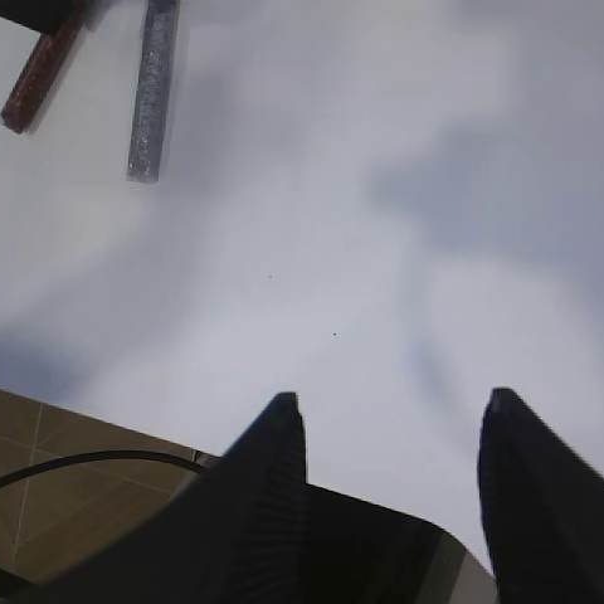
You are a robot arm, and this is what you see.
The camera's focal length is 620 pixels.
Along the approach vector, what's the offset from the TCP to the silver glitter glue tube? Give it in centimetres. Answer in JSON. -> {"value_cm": 25.8}
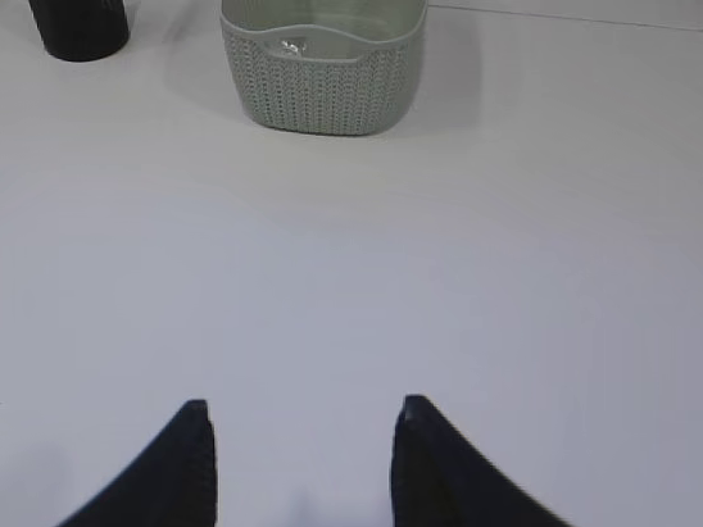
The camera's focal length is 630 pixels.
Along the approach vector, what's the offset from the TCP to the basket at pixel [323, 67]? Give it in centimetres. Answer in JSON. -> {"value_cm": 38.6}
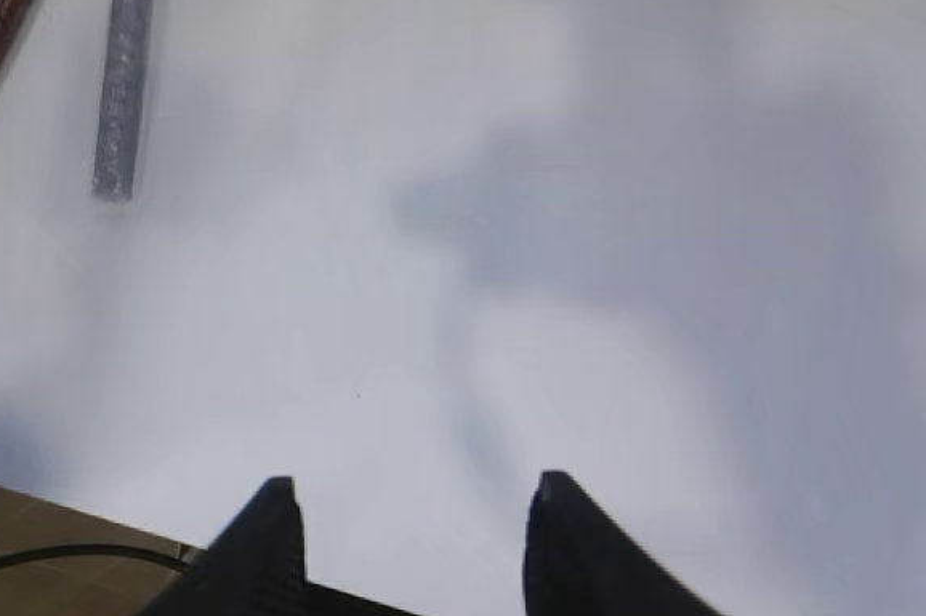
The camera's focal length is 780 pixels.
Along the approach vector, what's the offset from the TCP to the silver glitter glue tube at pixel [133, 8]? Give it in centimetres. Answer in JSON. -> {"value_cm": 27.9}
